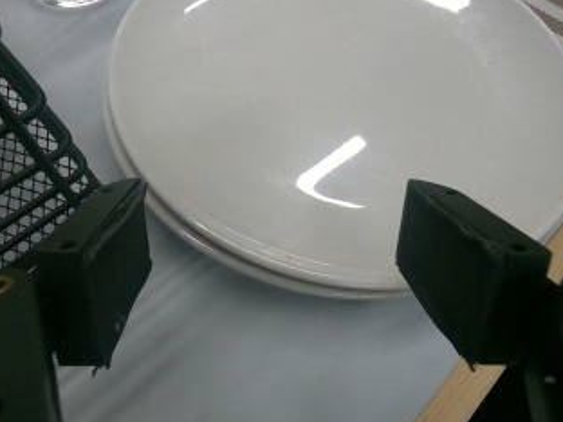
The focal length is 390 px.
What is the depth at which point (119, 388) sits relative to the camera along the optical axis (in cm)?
12.8

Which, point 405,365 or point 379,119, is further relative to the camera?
point 379,119

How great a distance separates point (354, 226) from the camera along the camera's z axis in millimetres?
158

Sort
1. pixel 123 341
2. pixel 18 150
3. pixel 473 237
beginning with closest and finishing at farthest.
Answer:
pixel 473 237 → pixel 123 341 → pixel 18 150

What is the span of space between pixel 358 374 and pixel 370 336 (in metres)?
0.014

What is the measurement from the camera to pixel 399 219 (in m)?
0.162

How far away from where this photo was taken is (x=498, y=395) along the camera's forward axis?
0.141 meters

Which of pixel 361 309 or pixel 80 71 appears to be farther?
pixel 80 71

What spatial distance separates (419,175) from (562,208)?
51 millimetres

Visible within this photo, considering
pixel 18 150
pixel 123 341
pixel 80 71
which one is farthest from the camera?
pixel 80 71

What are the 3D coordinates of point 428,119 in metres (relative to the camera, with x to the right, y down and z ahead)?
(0.068, -0.042, 0.188)

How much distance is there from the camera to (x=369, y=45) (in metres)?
0.204

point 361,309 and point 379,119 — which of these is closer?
point 361,309

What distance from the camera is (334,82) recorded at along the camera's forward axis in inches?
7.57

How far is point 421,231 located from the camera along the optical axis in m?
0.097

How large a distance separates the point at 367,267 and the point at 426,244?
0.050 meters

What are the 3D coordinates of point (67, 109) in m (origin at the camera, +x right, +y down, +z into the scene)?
(-0.100, -0.048, 0.174)

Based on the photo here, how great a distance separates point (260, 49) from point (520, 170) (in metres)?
0.129

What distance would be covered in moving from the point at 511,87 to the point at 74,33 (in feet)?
0.718

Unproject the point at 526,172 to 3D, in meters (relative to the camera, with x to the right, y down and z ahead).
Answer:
(0.099, -0.016, 0.168)

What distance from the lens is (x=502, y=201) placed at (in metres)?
0.161

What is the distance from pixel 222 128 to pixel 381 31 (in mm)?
104

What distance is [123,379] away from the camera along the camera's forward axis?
12.9cm
